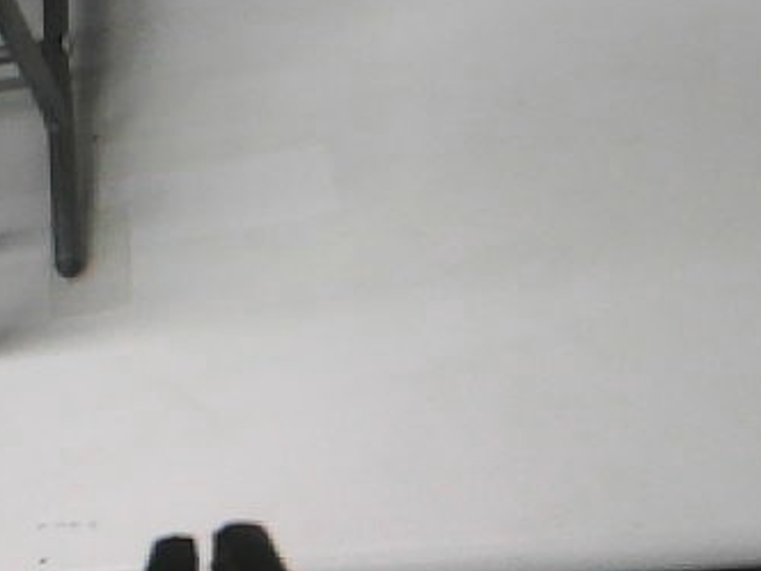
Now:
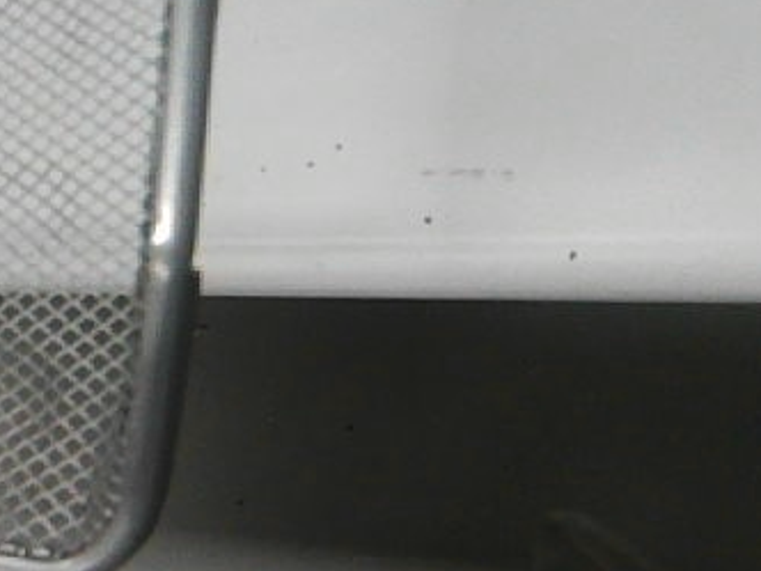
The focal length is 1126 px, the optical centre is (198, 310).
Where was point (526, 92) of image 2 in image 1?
[103, 466]
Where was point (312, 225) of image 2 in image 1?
out of view
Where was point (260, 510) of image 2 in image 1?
out of view
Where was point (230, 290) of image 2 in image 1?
out of view
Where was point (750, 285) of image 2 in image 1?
out of view
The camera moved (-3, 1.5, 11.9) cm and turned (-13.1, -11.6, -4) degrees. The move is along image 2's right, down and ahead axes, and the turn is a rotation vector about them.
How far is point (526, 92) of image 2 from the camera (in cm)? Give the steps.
In image 1: (103, 466)
Lens distortion: small
Corrected for the turn = (103, 466) rotated by (13.1, 11.6, 4) degrees = (331, 208)
Disparity in x = 331 − 526 = -195 px
Pixels from centre = 331 − 198 = 133 px
Depth = (focal length × move right − pixels from centre × move ahead) / disparity = (1126 × (-3) − 133 × 11.9) / (-195) = (-3378 − 1582.7) / (-195) = -4960.7 / (-195) = 25.4 cm
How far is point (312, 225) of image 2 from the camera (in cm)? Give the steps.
In image 1: out of view, so can't triangulate
Depth by eye ≈ 26.9 cm
